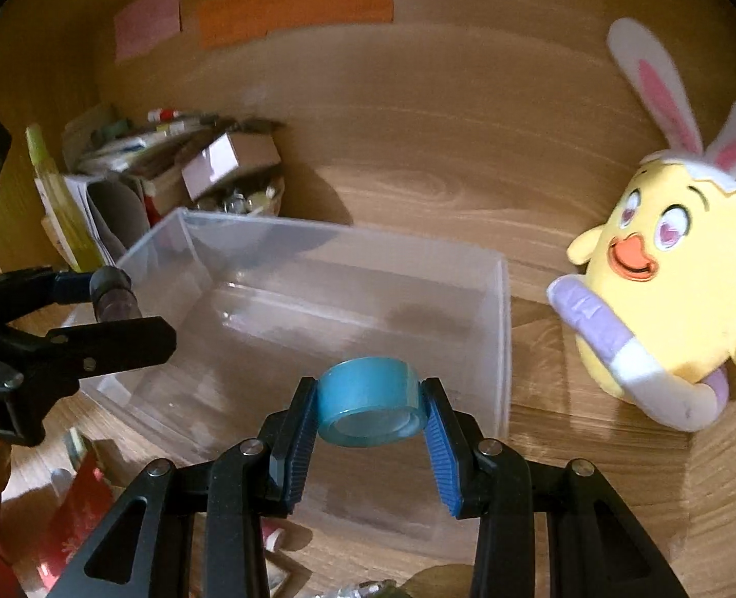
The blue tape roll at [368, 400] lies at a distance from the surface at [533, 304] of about 0.218m.
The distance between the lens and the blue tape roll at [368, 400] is 0.095m.
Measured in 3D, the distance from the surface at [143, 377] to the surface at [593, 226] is 0.412m.
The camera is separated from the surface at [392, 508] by 0.145m.
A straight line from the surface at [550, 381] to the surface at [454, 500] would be 0.177m long.
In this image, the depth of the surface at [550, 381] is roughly 0.199m.
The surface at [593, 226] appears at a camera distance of 0.235m.
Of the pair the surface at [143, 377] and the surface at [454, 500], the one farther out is the surface at [143, 377].
